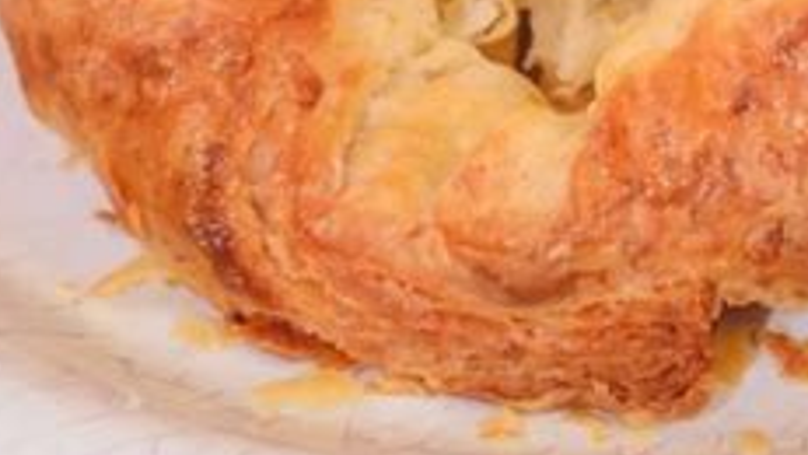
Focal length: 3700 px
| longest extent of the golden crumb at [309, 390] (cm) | 1 |
